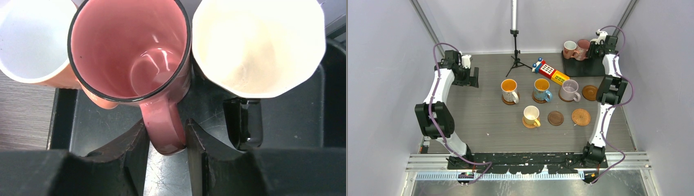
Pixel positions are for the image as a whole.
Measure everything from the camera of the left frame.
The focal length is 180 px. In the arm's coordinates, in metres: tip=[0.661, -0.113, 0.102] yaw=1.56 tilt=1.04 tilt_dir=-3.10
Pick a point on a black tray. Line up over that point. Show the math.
Black tray: at (285, 122)
Where the gripper would land: (167, 121)
Offset right in the picture ≈ 0.134 m
Offset up in the picture ≈ 0.001 m
Picture right, in the arm's axes = (cos(yaw), sin(yaw)) = (cos(1.56), sin(1.56)) = (0.011, 1.000)
Picture up, in the arm's axes = (-sin(yaw), cos(yaw)) = (-1.000, 0.011)
Move = offset right · picture right + offset up · picture up = 0.134 · (0.011, 1.000) + 0.001 · (-1.000, 0.011) = (0.000, 0.134) m
New position = tip + move = (0.661, -0.113) + (0.000, 0.134) = (0.661, 0.021) m
Distance to move = √(0.000² + 0.134²) = 0.134 m
Lined up to begin with (within 0.02 m)? 0.134 ≥ 0.02, so no
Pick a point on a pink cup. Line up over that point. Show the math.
Pink cup: at (126, 49)
Where the gripper would land: (167, 121)
Offset right in the picture ≈ -0.039 m
Offset up in the picture ≈ 0.068 m
Picture right, in the arm's axes = (cos(yaw), sin(yaw)) = (cos(1.56), sin(1.56)) = (0.011, 1.000)
Picture up, in the arm's axes = (-sin(yaw), cos(yaw)) = (-1.000, 0.011)
Move = offset right · picture right + offset up · picture up = -0.039 · (0.011, 1.000) + 0.068 · (-1.000, 0.011) = (-0.068, -0.038) m
New position = tip + move = (0.661, -0.113) + (-0.068, -0.038) = (0.593, -0.151) m
Distance to move = √((-0.068)² + (-0.038)²) = 0.078 m
Lined up to begin with (within 0.02 m)? 0.078 ≥ 0.02, so no
